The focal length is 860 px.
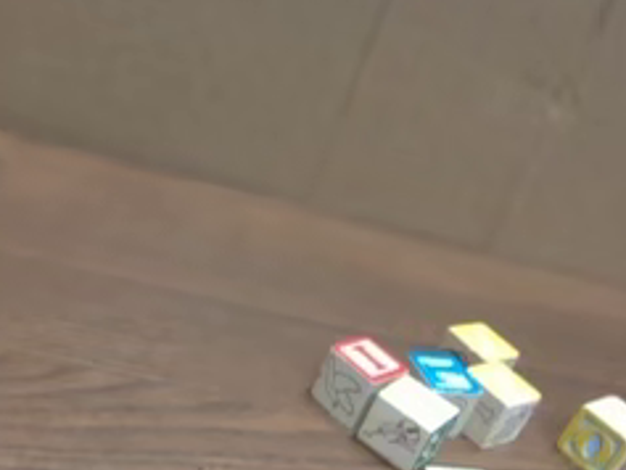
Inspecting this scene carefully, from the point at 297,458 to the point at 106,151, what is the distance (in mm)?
315

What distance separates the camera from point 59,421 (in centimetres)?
34.9

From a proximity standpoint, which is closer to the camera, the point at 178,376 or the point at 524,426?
the point at 178,376

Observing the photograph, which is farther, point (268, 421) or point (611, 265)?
point (611, 265)

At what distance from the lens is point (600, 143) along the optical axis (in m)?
0.668

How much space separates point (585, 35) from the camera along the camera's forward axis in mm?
629

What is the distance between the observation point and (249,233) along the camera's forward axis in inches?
22.66

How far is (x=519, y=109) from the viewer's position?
64.6 centimetres

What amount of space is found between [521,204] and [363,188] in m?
0.123

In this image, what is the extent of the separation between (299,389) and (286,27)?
0.269 m

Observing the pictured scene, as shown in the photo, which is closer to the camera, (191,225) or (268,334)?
(268,334)

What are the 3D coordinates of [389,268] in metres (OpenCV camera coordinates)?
(0.050, 0.023, 0.604)

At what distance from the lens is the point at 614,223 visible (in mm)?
702

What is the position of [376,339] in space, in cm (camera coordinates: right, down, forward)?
(3.5, 6.1, 50.9)

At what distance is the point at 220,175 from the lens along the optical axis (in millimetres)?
635

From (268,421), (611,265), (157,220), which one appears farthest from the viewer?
(611,265)

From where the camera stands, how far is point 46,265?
0.453 meters

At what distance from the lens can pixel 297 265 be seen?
0.559 m

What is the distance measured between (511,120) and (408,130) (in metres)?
0.074

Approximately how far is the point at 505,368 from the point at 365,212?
22.9cm

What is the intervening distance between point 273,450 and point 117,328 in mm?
102

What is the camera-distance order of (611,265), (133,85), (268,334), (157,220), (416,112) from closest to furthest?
(268,334) < (157,220) < (133,85) < (416,112) < (611,265)

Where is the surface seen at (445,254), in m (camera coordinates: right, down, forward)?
(0.094, 0.015, 0.657)
